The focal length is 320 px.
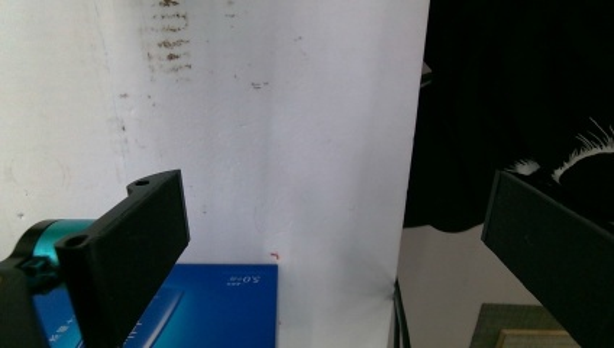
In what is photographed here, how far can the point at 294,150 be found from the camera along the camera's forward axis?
0.327 metres

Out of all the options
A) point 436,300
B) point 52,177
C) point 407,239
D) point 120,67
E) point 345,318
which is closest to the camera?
point 120,67

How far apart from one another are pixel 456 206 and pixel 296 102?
0.902 ft

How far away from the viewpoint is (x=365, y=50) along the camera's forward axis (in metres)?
0.303

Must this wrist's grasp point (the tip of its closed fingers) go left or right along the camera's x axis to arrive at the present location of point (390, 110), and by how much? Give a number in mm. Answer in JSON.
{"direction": "right", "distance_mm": 75}

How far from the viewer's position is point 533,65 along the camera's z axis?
33.2cm

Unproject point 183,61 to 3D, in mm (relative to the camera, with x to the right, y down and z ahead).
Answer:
(-116, -105, 293)

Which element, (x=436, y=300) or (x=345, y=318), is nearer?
(x=345, y=318)

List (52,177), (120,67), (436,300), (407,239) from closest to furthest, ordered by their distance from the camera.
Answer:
(120,67) < (52,177) < (407,239) < (436,300)

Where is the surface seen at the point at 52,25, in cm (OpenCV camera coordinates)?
(-22.5, -13.1, 27.6)

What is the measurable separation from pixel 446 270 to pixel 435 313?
8.38 inches

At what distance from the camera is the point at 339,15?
292mm

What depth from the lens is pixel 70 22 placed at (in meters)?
0.276

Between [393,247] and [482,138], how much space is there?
18.4 cm

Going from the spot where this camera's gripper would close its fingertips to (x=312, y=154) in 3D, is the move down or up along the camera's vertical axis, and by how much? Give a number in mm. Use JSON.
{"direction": "up", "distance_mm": 23}

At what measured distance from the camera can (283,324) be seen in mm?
391

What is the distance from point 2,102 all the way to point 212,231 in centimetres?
22.8

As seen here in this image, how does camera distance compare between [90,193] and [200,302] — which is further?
[90,193]

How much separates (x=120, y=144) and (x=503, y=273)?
1422 millimetres

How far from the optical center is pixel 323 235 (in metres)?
0.359

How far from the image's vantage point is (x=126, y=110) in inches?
11.88

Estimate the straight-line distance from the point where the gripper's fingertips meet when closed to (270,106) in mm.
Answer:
216

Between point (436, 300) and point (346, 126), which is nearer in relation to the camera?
point (346, 126)

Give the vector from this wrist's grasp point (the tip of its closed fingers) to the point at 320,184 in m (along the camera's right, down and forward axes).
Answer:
(0.005, 0.010, 0.229)

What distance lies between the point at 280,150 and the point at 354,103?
89mm

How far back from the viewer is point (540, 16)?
0.316 metres

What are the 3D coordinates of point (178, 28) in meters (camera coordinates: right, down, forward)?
(-0.117, -0.133, 0.284)
